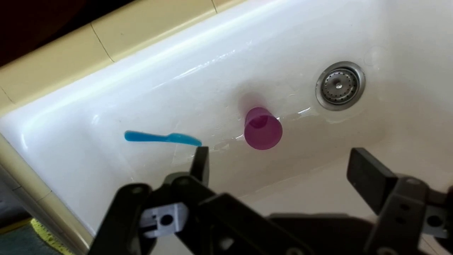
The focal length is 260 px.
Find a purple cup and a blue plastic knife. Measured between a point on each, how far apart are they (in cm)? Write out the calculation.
Purple cup: pixel (263, 130), depth ≈ 57.9 cm
Blue plastic knife: pixel (162, 137), depth ≈ 59.6 cm
Difference in the image plane ≈ 23.0 cm
Depth difference = 59.6 - 57.9 = 1.7 cm
Straight-line distance = √(difference in the image plane² + depth difference²) = √(23.0² + 1.7²) = 23.1 cm
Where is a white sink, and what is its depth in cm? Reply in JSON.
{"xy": [406, 78], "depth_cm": 53.8}
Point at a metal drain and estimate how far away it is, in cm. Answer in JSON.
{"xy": [338, 85], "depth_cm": 58.6}
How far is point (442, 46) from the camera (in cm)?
43.6
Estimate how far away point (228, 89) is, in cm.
56.2
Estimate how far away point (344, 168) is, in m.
0.649
